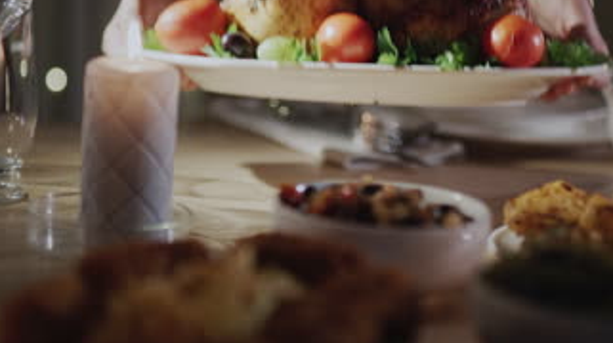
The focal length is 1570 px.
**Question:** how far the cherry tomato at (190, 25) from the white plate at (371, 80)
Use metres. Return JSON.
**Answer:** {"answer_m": 0.20}

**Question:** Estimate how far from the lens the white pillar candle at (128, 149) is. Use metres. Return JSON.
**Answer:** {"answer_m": 1.02}

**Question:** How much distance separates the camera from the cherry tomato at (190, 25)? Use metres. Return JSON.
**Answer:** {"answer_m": 1.29}

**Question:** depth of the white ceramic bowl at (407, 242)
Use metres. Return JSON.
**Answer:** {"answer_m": 0.91}

